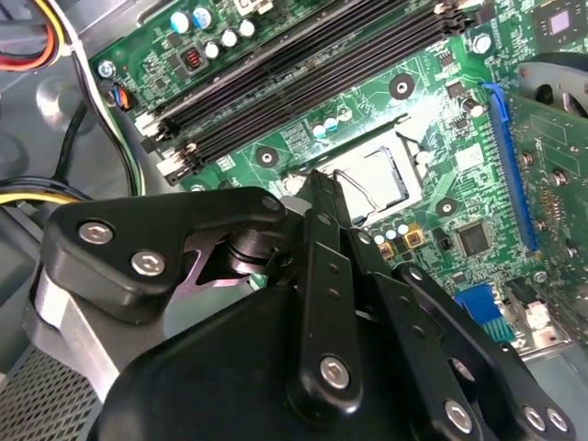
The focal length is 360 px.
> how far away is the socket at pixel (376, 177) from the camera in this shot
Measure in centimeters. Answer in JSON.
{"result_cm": 19.4}
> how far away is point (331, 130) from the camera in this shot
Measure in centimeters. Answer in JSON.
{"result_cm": 18.1}
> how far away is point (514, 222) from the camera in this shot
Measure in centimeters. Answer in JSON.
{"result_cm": 21.5}
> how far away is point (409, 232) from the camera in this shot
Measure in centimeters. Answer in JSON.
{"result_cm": 20.9}
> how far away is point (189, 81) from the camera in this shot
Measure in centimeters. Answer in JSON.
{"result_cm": 17.2}
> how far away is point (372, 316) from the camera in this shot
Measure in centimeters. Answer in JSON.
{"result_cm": 9.5}
